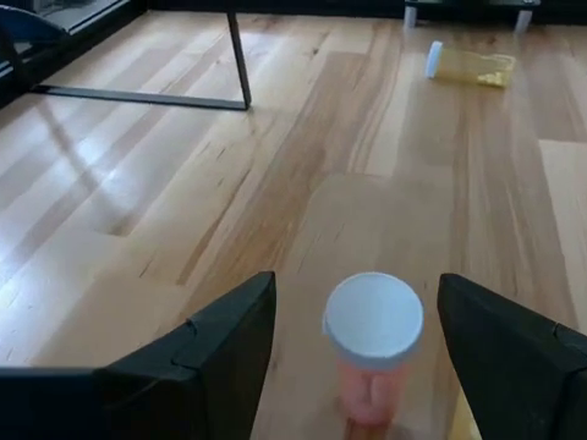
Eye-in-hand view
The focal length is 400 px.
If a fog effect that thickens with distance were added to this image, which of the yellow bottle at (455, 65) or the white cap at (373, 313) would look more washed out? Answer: the yellow bottle
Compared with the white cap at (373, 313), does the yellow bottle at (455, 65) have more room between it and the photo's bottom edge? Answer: yes
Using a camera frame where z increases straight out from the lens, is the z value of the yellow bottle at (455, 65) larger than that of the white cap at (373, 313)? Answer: yes
